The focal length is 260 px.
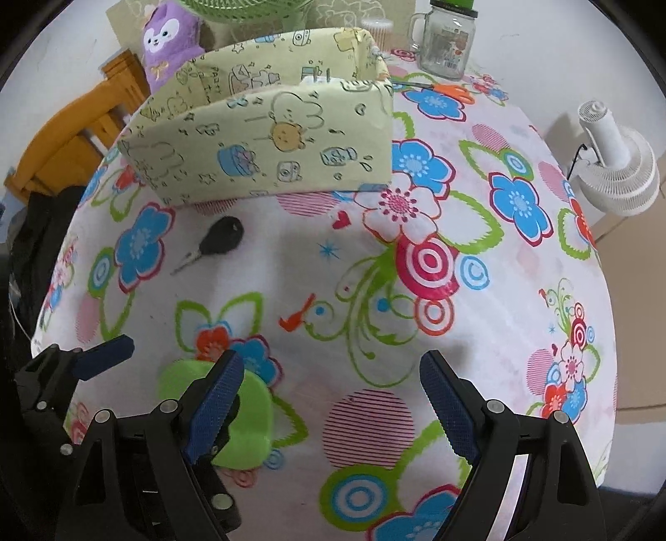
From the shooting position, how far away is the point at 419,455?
13.2 cm

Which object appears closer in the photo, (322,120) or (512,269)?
(322,120)

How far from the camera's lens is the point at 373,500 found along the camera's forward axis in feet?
0.402

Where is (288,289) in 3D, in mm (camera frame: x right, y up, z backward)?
(-29, -3, -173)

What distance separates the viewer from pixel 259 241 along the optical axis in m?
0.188

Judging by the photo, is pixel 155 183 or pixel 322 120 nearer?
pixel 322 120

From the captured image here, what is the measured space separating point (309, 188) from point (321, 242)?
0.046m

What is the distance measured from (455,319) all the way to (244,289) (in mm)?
149

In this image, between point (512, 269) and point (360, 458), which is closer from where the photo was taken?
point (360, 458)

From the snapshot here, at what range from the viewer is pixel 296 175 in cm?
17.3

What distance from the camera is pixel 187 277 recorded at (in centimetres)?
18.2

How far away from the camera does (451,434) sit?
0.241 feet

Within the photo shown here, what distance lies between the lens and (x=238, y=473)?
132mm

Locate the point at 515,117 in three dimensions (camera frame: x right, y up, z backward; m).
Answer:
(0.272, 0.247, -0.243)

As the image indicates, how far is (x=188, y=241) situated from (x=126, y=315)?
90 mm

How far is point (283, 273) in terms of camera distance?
0.178m

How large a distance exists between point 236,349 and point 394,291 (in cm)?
11.4

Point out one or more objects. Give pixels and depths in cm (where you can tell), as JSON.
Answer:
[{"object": "glass mug jar", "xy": [448, 42]}, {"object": "white fan", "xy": [615, 166]}, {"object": "key", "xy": [220, 241], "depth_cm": 18.4}, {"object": "purple plush toy", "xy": [166, 37]}, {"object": "box", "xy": [271, 153], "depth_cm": 15.0}]
